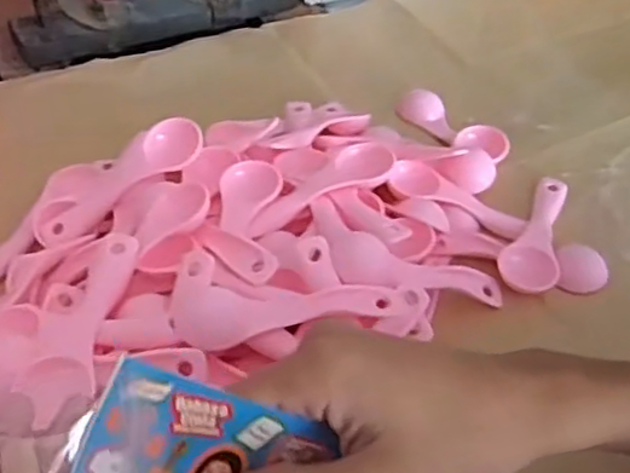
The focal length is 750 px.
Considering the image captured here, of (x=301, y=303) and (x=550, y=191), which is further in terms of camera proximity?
(x=550, y=191)

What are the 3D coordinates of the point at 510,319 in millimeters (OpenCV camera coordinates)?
(117, 50, 438)

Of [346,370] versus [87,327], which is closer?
[346,370]

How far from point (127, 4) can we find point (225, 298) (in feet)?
1.216

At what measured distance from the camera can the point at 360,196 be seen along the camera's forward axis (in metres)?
0.461

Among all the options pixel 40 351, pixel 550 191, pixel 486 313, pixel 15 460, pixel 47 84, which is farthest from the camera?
pixel 47 84

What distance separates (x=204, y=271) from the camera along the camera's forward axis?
39.5 centimetres

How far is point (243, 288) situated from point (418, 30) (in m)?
0.365

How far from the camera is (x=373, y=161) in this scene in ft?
1.475

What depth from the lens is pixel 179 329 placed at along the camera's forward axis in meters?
0.364

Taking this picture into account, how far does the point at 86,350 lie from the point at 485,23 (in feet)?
1.553

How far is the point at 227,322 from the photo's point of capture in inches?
14.44

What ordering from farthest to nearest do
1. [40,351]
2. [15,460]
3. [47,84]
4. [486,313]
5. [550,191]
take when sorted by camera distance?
[47,84], [550,191], [486,313], [40,351], [15,460]

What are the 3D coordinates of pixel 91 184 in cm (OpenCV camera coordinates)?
(-14.0, -3.2, 47.7)

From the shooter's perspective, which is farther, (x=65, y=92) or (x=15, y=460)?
(x=65, y=92)

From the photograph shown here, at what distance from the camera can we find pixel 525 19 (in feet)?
2.263

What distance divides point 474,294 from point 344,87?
236mm

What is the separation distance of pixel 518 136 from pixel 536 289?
14.9 cm

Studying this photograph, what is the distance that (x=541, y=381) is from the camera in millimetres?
277

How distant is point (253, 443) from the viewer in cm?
26.4

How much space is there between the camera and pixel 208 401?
255 millimetres

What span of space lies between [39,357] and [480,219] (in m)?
0.274

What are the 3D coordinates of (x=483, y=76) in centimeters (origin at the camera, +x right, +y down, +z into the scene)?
(13.8, -13.0, 61.1)
